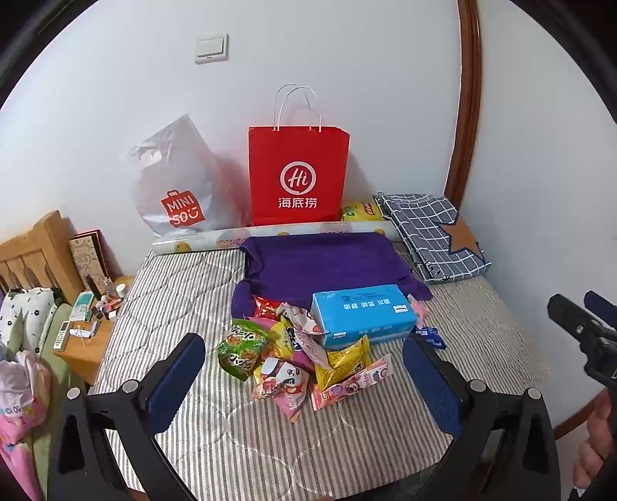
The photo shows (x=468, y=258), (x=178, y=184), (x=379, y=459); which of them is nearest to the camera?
(x=379, y=459)

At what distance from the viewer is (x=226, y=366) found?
272 mm

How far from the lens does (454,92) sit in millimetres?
506

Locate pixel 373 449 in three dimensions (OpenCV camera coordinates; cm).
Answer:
(8.8, 23.2, 22.9)

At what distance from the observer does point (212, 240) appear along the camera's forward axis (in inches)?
20.63

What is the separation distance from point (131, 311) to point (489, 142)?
3.519 ft

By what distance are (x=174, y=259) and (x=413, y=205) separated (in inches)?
27.10

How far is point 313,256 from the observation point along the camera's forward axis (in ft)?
1.779

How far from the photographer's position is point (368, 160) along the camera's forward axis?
645 millimetres

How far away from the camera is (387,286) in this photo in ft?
1.301

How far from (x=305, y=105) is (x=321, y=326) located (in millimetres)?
550

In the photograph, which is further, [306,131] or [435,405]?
[306,131]

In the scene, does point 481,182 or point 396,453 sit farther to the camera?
point 481,182

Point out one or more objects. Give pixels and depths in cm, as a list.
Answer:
- striped bed (186,293): 43.5 cm
- long pink packet (351,382): 28.6 cm

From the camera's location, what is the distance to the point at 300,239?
55.6 cm

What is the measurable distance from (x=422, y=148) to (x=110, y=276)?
4.055 feet

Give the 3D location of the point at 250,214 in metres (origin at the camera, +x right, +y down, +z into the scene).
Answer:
(-0.152, -0.149, 0.641)

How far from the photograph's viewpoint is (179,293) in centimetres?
43.6
